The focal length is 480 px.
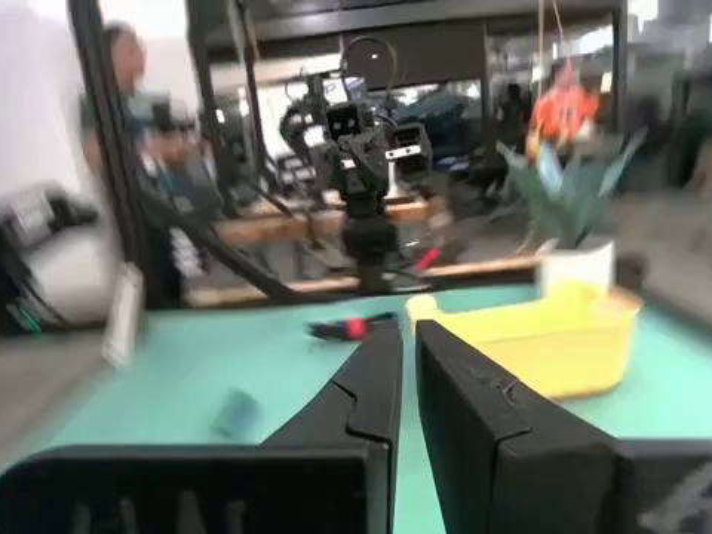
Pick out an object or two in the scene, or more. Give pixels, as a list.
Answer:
- person (123, 89)

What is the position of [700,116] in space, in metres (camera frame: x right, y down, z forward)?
(3.360, -1.465, 4.534)

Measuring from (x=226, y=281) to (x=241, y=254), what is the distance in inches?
5.78

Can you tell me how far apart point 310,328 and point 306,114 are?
275 millimetres

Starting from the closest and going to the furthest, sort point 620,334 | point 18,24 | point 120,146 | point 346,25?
point 620,334 < point 120,146 < point 18,24 < point 346,25

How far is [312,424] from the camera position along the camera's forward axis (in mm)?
63

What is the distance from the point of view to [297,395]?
50.8cm

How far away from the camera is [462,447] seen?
0.074 meters

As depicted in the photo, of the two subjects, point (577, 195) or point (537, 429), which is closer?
point (537, 429)

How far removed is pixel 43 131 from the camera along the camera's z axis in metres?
2.920

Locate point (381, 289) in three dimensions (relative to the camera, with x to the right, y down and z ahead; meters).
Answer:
(0.043, 0.037, 0.779)

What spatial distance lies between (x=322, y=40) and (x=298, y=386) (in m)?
4.373

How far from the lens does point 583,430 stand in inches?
2.38

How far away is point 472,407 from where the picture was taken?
2.69 inches

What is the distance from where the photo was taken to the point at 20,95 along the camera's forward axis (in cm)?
282.8

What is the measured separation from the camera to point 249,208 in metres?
2.029

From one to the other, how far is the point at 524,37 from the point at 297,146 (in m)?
4.330

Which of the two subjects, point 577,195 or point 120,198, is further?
point 120,198
